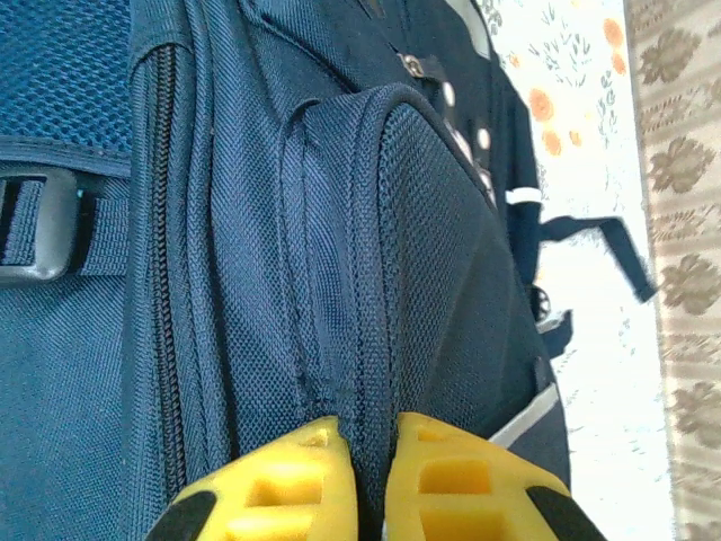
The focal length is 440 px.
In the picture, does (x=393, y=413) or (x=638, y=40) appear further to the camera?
(x=638, y=40)

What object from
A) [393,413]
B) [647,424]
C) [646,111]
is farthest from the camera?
[646,111]

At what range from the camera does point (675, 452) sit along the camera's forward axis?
0.492m

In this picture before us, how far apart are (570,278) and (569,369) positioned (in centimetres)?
8.9

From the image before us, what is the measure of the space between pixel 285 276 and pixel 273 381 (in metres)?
0.024

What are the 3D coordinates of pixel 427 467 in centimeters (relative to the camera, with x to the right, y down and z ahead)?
(1.0, 3.1, 6.9)

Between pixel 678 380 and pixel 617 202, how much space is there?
0.707 feet

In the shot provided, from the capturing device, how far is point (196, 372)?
95 millimetres

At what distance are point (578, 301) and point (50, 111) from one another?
0.451m

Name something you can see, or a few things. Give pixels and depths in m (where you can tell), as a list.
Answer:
- smooth dark plastic buckle [39,231]: 0.103 m
- bag [451,248]

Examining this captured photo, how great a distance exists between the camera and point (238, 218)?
10.0 centimetres

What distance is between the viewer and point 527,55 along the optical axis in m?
0.458

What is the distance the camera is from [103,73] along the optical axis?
0.365 feet

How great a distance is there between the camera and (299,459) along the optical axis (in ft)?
0.234

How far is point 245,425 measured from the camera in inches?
3.82

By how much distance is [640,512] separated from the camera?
0.441 meters

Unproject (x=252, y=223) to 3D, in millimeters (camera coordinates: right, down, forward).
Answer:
(-25, -11, 100)

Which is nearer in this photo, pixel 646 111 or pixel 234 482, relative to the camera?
pixel 234 482
